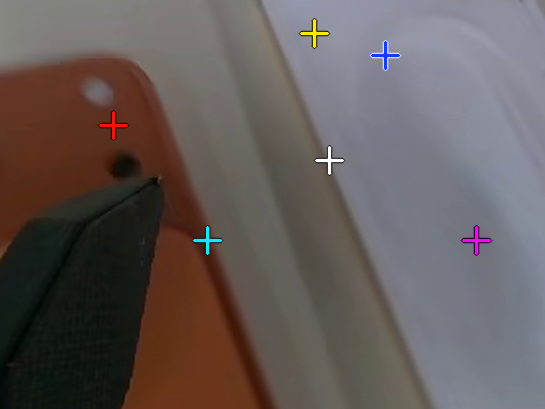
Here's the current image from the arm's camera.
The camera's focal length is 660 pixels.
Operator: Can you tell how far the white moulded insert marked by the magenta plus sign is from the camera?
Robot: 17.9 cm
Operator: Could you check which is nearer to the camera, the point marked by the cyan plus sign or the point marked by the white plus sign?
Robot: The point marked by the cyan plus sign
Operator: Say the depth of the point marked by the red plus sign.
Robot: 15.7 cm
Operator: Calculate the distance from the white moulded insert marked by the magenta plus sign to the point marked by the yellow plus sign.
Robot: 7.8 cm
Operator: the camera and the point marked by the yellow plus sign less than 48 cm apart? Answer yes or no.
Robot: Yes
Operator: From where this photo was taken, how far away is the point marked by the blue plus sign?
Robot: 20.0 cm
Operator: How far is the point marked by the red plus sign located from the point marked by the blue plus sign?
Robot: 8.8 cm
